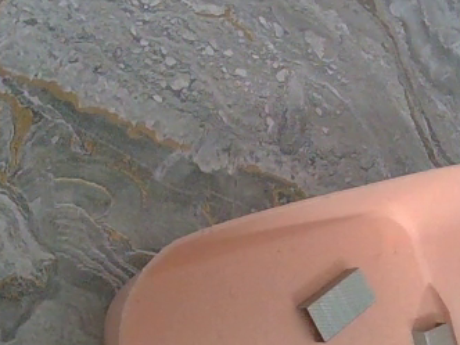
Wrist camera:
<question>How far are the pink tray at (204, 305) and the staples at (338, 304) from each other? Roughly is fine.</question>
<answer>4 cm</answer>
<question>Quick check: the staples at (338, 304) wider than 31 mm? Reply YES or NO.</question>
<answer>NO</answer>
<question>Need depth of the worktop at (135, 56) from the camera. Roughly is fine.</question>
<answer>16 cm</answer>
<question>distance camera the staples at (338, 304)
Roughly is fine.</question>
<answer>17 cm</answer>
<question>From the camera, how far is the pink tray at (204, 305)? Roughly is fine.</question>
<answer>16 cm</answer>
